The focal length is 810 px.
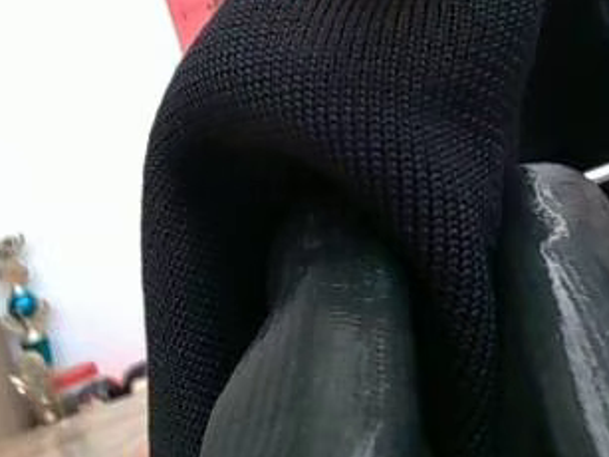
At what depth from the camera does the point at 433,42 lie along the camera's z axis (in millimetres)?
79

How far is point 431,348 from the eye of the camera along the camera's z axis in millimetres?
69

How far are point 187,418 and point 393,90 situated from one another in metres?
0.045

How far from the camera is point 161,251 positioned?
97 millimetres

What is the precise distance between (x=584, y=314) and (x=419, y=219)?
0.017 m

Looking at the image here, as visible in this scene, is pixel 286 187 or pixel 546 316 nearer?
pixel 546 316

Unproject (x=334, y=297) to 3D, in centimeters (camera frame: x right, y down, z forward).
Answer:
(0.3, 0.5, 6.6)

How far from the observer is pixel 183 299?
95 millimetres

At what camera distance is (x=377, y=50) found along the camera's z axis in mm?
79

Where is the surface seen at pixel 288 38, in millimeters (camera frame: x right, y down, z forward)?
(-2, -20, 82)

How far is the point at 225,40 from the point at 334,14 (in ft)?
0.041

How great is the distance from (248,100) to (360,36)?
0.043 ft

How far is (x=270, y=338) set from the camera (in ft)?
0.218

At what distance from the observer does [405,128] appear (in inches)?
2.94

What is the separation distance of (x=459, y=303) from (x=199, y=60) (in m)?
0.040

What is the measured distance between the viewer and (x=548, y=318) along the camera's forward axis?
0.204ft

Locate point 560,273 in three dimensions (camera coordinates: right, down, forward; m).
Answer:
(0.021, 0.004, 0.065)

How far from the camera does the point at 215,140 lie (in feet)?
0.285
